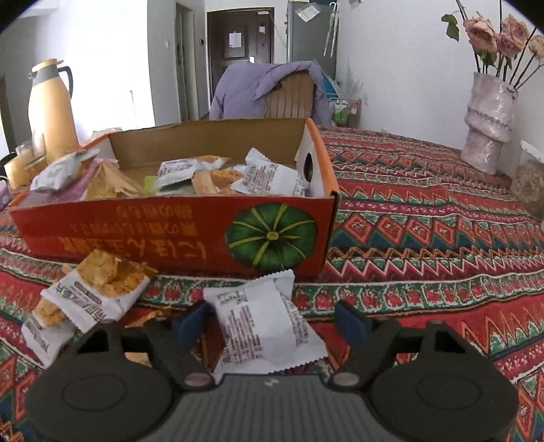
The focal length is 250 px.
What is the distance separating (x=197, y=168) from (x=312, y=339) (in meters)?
0.165

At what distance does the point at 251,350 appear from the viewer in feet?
0.360

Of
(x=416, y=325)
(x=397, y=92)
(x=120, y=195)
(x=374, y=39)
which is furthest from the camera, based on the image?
(x=374, y=39)

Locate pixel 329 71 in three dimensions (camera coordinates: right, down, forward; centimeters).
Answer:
(64.3, -198.4, 232.4)

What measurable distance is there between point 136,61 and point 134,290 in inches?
113.68

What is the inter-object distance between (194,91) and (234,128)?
12.775ft

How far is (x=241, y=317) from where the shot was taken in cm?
11.8

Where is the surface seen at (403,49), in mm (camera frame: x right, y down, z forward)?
(669, -1005, 863)

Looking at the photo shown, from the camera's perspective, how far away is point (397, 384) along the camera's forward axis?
0.050m

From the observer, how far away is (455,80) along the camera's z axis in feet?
1.899

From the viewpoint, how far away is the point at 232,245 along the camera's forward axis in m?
0.169

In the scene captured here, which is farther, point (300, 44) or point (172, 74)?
point (172, 74)

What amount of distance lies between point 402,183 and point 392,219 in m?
0.111

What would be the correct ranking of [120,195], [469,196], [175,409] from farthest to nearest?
[469,196] → [120,195] → [175,409]

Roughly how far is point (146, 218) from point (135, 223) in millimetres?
12

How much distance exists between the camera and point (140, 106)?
2163 mm

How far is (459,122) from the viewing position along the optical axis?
0.624 metres

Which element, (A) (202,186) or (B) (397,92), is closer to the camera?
(A) (202,186)

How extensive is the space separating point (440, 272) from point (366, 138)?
406mm

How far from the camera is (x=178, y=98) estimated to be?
111.37 inches

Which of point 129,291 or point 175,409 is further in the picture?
point 129,291

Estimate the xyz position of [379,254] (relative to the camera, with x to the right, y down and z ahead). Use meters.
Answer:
(0.094, 0.008, 0.209)

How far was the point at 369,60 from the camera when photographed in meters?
1.340
